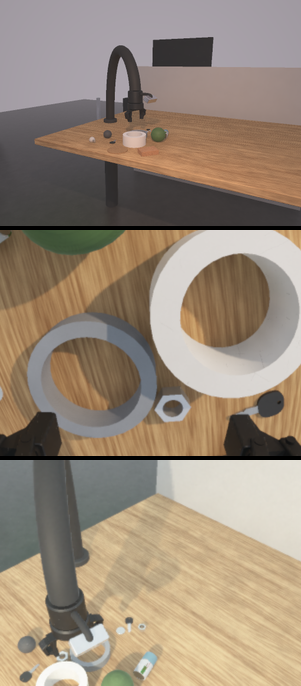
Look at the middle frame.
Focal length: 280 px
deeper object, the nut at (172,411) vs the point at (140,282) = nut at (172,411)
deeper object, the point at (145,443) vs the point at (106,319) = point at (145,443)
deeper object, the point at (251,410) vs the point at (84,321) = point at (251,410)
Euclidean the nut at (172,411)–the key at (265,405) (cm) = 8.6
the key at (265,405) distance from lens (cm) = 23.5
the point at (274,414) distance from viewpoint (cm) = 23.9
